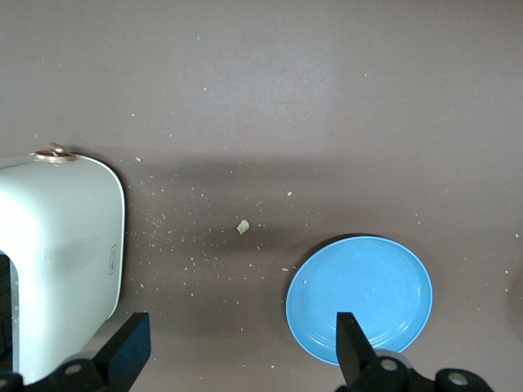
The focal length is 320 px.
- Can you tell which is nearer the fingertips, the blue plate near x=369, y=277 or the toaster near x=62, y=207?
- the toaster
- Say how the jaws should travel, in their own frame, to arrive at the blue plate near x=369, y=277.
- right 155 mm, down 68 mm and forward 265 mm
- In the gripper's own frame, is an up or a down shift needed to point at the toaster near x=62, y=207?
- up
